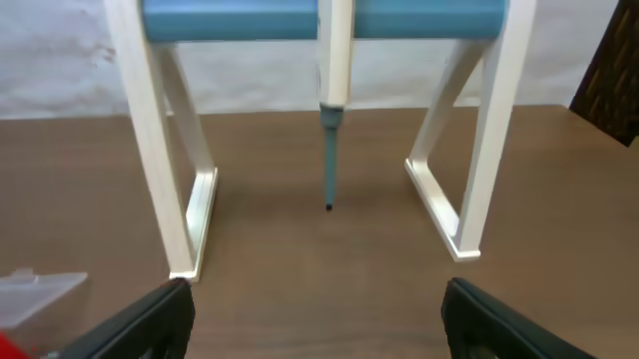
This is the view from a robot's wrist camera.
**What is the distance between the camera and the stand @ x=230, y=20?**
Approx. 0.238 metres

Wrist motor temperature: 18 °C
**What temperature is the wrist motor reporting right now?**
18 °C

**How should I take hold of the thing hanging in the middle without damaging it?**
Grip its thicker upper part gently.

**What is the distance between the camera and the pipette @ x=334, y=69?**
Approx. 0.226 metres

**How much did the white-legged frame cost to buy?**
Can't tell from the photo.

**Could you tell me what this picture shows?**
A frame with white legs and a blue crossbar stands on a brown surface, with a white, narrow-tipped object hanging down in the middle and dark gripper fingers at the bottom edge.

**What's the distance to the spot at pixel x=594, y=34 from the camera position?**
Approx. 0.569 metres

